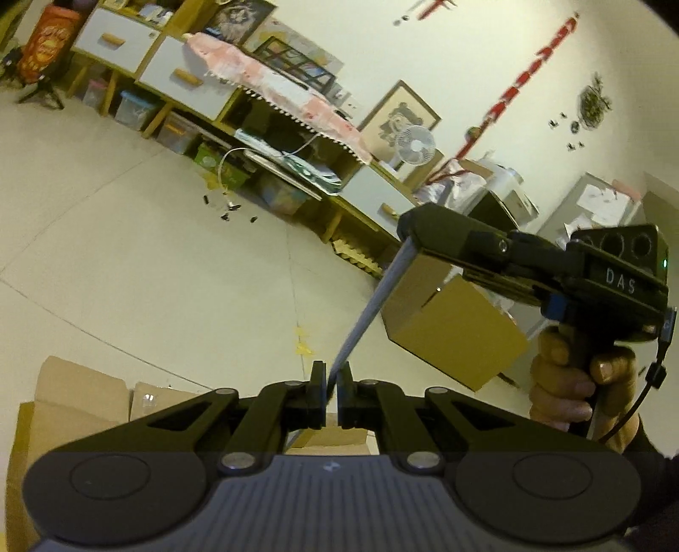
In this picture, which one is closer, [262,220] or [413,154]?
[262,220]

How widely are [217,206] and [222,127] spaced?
0.333 m

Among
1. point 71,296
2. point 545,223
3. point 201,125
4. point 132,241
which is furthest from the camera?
point 545,223

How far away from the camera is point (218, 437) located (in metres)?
0.075

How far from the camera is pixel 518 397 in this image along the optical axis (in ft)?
5.908

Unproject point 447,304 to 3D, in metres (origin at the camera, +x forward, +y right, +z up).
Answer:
(1.006, 0.391, -0.037)

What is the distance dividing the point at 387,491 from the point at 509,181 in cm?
155.1

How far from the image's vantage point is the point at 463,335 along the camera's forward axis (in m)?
1.077

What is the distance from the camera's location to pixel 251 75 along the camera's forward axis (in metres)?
0.901

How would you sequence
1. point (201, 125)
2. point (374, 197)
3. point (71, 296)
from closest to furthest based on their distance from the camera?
point (71, 296) → point (201, 125) → point (374, 197)

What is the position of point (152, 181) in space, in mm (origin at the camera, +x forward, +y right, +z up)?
(803, -538, 337)

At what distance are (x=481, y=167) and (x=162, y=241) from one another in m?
1.403

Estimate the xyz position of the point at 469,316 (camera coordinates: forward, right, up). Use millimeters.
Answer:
(1036, 486, -81)

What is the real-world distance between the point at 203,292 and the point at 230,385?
224mm

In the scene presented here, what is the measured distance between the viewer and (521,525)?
3.6 cm

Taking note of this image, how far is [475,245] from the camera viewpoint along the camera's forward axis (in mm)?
114

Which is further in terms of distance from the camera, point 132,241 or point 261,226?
point 261,226

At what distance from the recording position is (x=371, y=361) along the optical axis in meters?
0.884

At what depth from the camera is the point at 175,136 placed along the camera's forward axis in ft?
3.386

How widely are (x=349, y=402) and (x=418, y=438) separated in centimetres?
3.4

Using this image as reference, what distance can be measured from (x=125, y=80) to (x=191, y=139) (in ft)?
1.340

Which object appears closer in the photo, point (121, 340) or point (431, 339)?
point (121, 340)

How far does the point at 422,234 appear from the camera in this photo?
11.2cm
